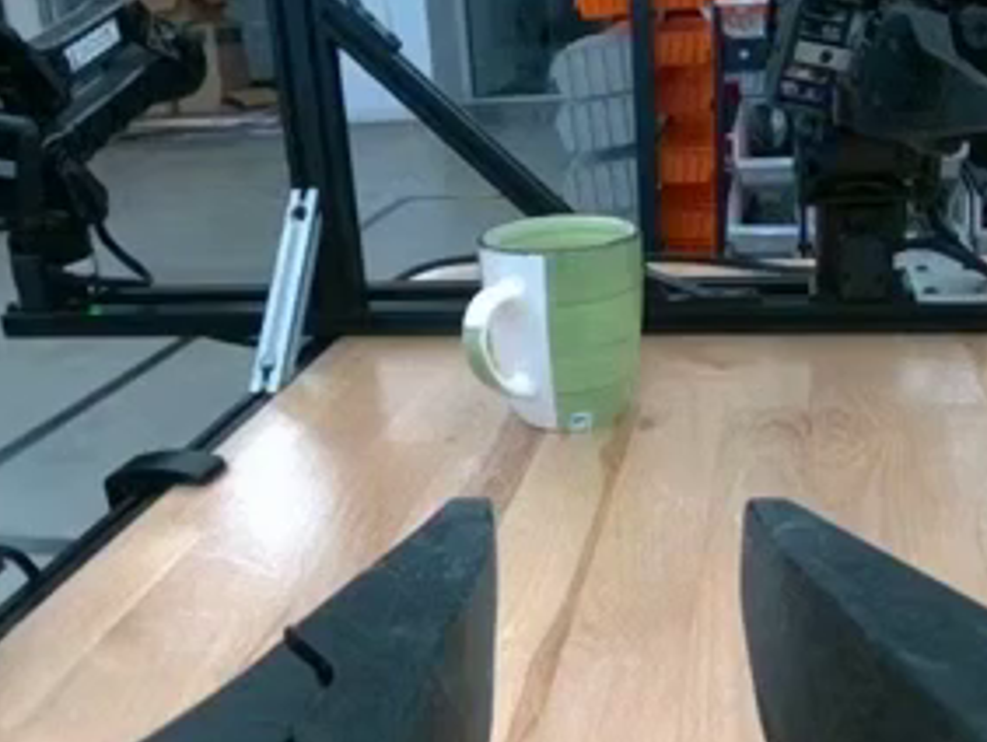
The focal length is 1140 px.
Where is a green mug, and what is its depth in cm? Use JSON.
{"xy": [551, 327], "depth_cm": 57.9}
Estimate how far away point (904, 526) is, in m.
0.49
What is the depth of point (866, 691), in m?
0.08
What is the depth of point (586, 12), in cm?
265.3
